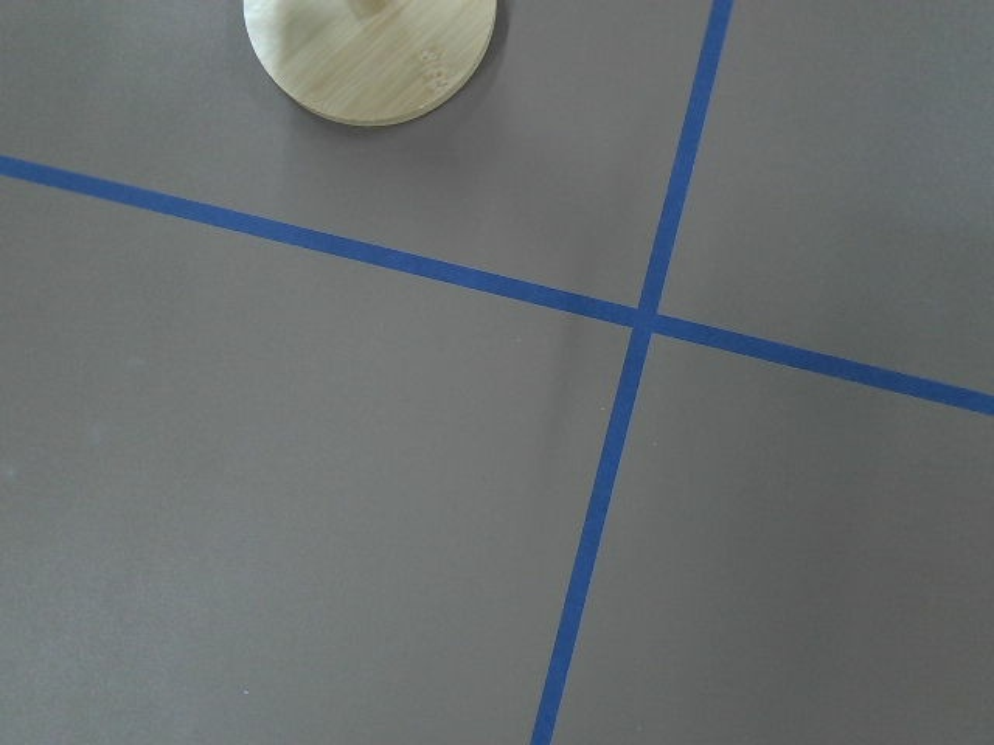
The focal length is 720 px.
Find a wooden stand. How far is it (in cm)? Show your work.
Pixel: (370, 62)
Endpoints: (261, 62), (479, 62)
Span in the image = 479 − 261 = 218 px
Actual span ≈ 10.8 cm
Depth = focal length × actual span / span in the image = 720 × 10.8 / 218 = 35.7 cm
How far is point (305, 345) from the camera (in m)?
0.369
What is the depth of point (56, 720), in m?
0.372
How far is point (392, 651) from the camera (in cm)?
36.7
